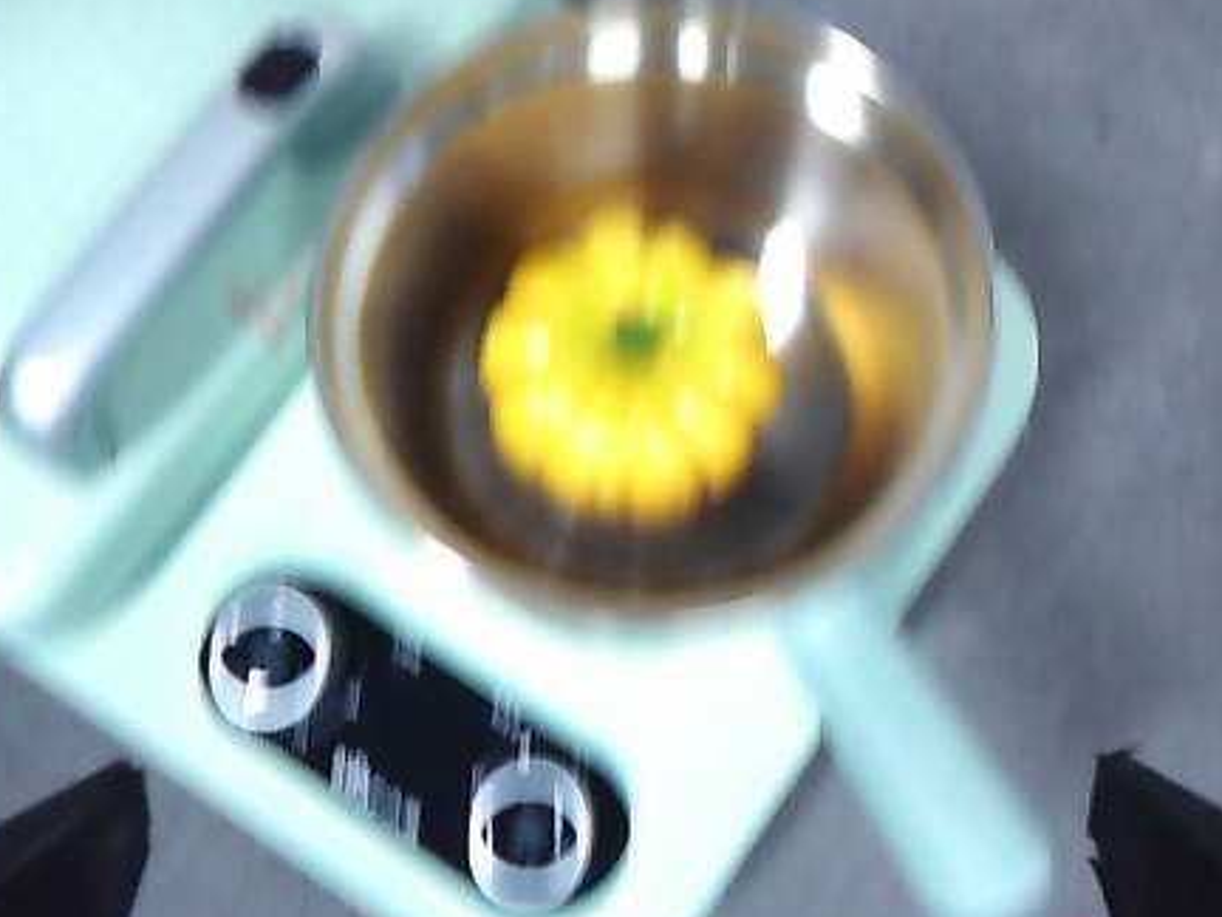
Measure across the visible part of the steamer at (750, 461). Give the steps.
Real span ≈ 12.7 cm
Edge pixels: (622, 636), (965, 172)
Apparent span = sqrt((965 - 622)^2 + (636 - 172)^2) = 577 px
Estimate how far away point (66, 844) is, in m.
0.107
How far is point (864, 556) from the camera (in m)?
0.273
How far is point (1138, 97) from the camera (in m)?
0.440
